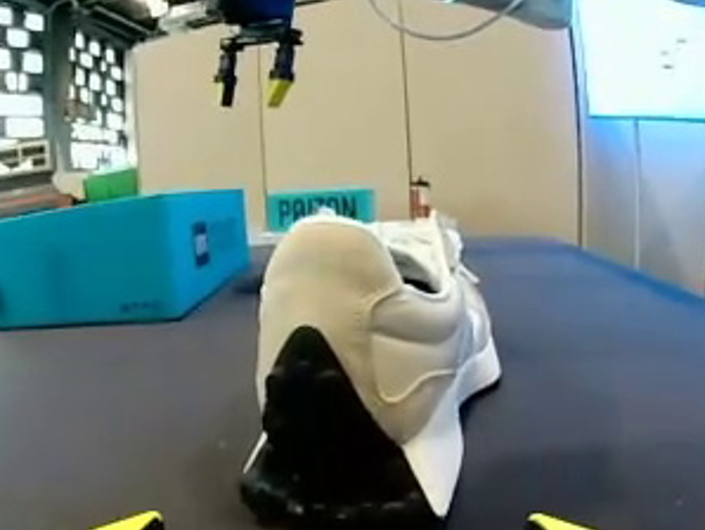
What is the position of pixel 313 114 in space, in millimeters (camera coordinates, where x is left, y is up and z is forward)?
(196, 772, 2477)

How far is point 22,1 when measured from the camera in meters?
5.974

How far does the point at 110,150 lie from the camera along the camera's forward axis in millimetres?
6917

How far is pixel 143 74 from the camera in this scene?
8.714ft

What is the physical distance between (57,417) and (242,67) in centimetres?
256.9

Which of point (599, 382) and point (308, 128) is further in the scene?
point (308, 128)

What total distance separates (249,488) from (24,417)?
214mm

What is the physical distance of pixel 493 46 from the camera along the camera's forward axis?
7.037 feet

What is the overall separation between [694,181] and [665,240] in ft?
1.176

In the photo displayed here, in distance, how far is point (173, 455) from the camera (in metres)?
0.246

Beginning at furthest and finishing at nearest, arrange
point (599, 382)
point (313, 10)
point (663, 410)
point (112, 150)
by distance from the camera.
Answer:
1. point (112, 150)
2. point (313, 10)
3. point (599, 382)
4. point (663, 410)

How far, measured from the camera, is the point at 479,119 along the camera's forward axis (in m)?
2.239

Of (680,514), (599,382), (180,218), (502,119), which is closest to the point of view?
(680,514)

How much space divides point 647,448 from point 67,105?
333.61 inches

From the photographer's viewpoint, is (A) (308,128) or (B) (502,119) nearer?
(B) (502,119)

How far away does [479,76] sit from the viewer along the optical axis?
86.51 inches

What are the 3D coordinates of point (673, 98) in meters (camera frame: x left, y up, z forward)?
(-1.272, 0.716, 1.637)

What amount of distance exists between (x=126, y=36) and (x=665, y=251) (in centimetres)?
848.2

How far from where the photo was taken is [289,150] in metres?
2.550

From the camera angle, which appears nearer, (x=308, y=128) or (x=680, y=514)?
(x=680, y=514)

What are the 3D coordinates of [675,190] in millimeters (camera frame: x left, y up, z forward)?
(-1624, 432, 2142)

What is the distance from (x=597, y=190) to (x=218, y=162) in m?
1.959

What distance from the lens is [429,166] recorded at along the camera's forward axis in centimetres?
235.5
